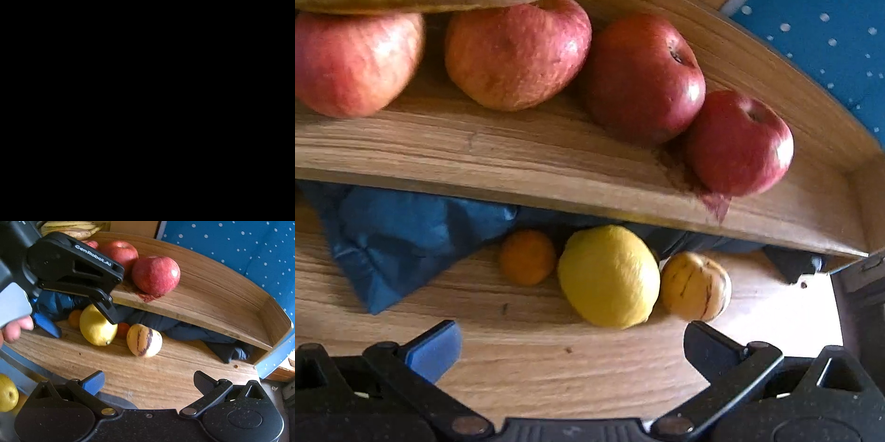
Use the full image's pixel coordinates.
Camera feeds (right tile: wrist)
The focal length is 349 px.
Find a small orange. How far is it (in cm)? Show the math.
Location: (528, 258)
Opposite edges: (506, 278), (547, 236)
Apparent size = √((547 − 506)² + (278 − 236)²) = 59 px
Physical size ≈ 3.4 cm
Depth = focal length × physical size / apparent size = 349 × 3.4 / 59 = 20.1 cm
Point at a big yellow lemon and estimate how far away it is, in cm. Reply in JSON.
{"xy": [610, 277], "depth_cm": 18.1}
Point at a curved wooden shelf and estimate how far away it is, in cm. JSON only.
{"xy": [494, 153], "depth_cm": 15.6}
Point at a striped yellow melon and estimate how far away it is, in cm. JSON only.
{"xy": [694, 286], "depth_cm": 21.0}
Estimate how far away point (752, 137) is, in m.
0.16
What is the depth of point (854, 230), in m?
0.29
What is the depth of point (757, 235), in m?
0.22
